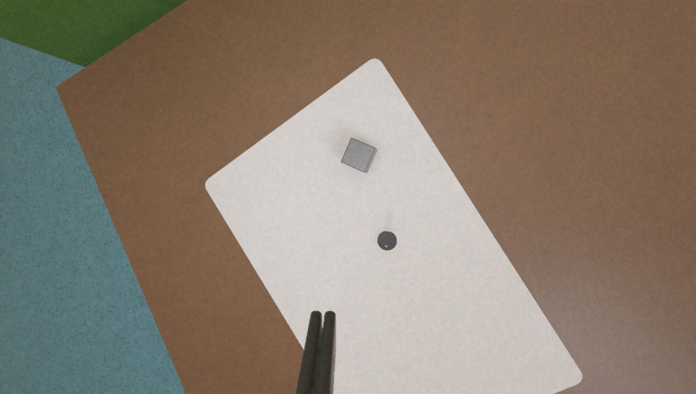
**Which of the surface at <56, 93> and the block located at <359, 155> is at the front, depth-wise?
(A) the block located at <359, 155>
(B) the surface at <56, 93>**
(A)

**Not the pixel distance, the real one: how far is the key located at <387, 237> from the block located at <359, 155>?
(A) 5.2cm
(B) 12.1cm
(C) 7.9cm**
(B)

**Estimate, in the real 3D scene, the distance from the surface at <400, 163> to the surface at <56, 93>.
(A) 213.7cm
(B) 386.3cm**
(A)

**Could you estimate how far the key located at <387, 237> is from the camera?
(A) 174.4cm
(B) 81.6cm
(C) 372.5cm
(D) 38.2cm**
(D)

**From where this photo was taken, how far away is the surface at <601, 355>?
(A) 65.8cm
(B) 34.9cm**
(B)

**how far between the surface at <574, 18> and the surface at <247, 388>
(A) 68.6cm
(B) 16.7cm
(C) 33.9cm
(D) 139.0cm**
(A)

